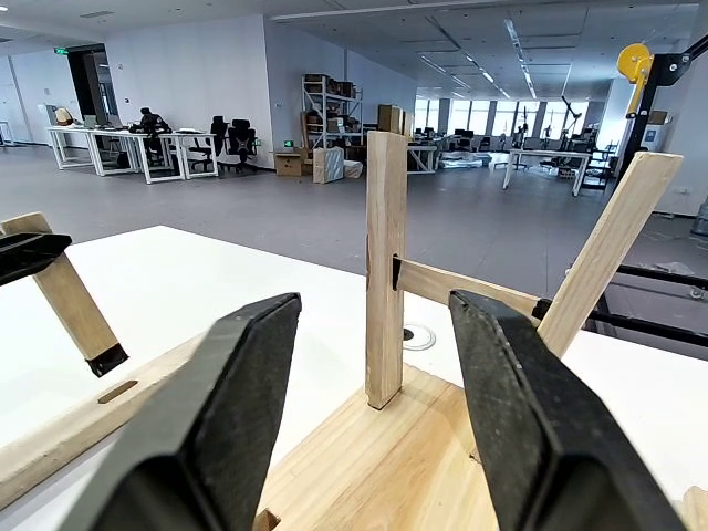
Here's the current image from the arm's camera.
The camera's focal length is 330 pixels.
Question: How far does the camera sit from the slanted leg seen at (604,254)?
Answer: 0.174 m

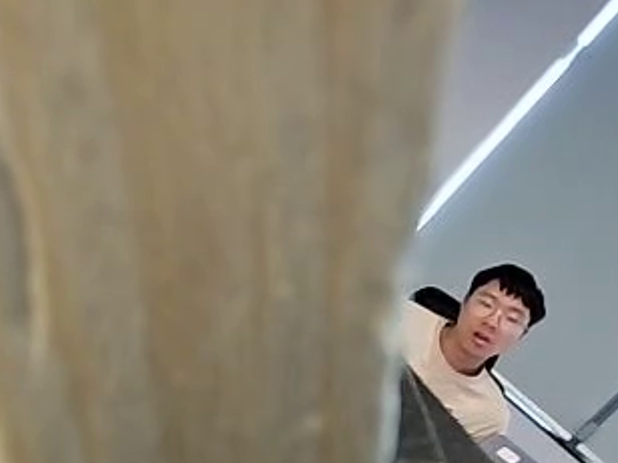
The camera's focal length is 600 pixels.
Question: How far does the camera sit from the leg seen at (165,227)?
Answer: 0.044 m

